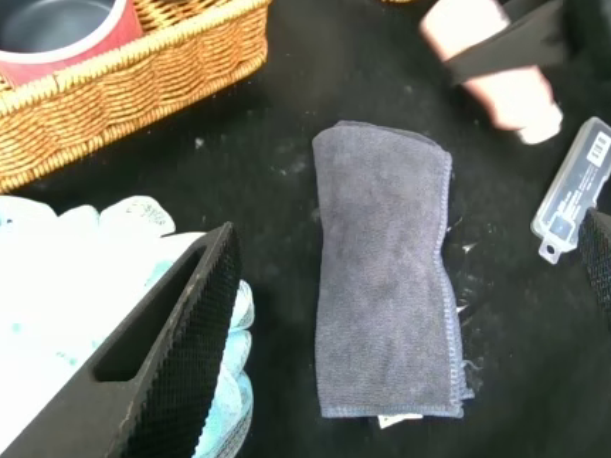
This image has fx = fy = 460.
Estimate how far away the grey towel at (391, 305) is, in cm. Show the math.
Real span ≈ 17.3 cm
Edge pixels: (390, 129), (393, 414)
Span in pixels = √((393 - 390)² + (414 - 129)²) = 285 px
Depth = focal length × real span / span in pixels = 460 × 17.3 / 285 = 27.9 cm
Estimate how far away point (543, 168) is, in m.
0.366
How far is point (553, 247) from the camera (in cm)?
34.1
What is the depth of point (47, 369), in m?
0.161
